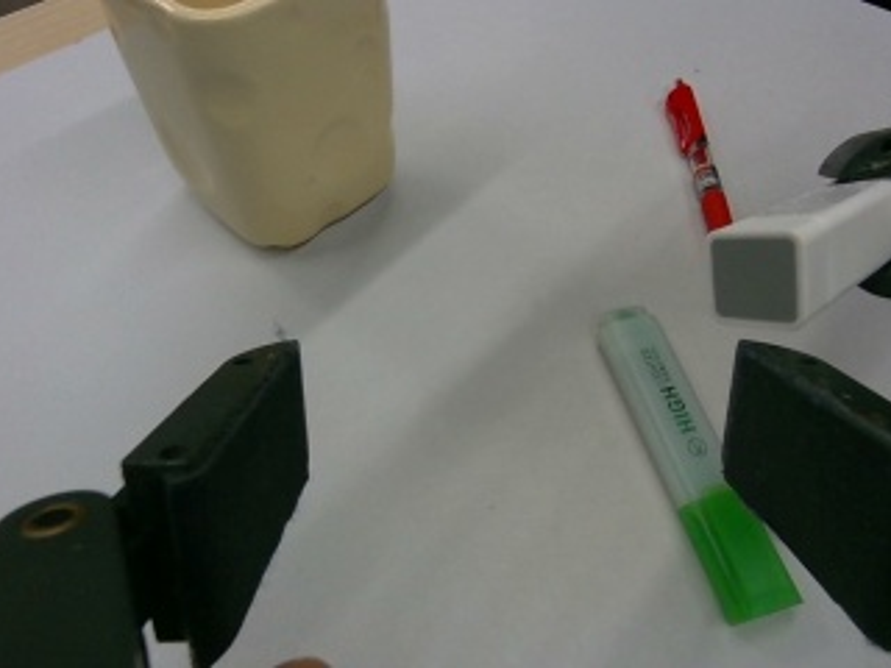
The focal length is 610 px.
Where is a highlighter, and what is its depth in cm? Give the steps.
Position in the image: (691, 452)
Edge pixels: (613, 310), (765, 614)
Apparent size = √((765 − 613)² + (614 − 310)²) = 340 px
Actual size ≈ 11.9 cm
Distance = focal length × actual size / apparent size = 610 × 11.9 / 340 = 21.4 cm
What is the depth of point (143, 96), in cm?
23.9
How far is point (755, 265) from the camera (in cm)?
11.7
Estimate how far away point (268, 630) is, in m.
0.189
